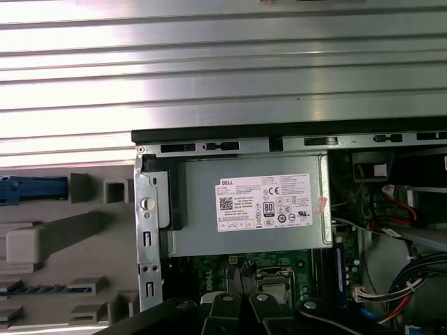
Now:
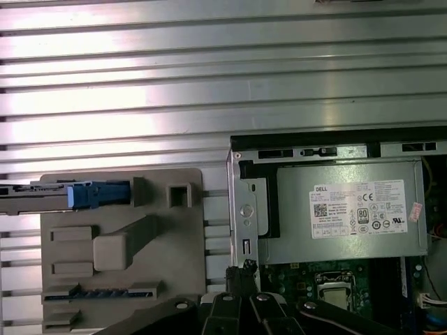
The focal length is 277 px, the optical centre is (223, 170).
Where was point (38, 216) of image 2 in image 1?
out of view
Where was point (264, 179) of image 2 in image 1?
[165, 173]
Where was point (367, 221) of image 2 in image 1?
[273, 214]
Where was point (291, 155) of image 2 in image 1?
[193, 149]
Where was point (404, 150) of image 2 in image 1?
[306, 144]
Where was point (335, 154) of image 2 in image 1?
[237, 148]
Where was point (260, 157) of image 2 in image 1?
[162, 151]
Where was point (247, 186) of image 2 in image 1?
[148, 180]
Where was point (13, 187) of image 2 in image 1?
out of view
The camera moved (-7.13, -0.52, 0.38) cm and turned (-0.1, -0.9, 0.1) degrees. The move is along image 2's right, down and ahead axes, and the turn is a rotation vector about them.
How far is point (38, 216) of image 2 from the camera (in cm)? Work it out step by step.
Same point in image 1: out of view, so can't triangulate
Depth by eye ≈ 37.3 cm
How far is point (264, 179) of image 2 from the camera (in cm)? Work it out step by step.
Same point in image 1: (165, 173)
Lens distortion: small
Corrected for the turn = (165, 173) rotated by (0.1, 0.9, -0.1) degrees = (170, 173)
Parallax in x = 170 − 264 = -94 px
Pixels from centre = 170 − 223 = -53 px
Depth = (focal length × move right − pixels from centre × move ahead) / parallax = (277 × (-7.13) − (-53) × 0.38) / (-94) = (-1975.01 − (-20.14)) / (-94) = -1954.87 / (-94) = 20.8 cm
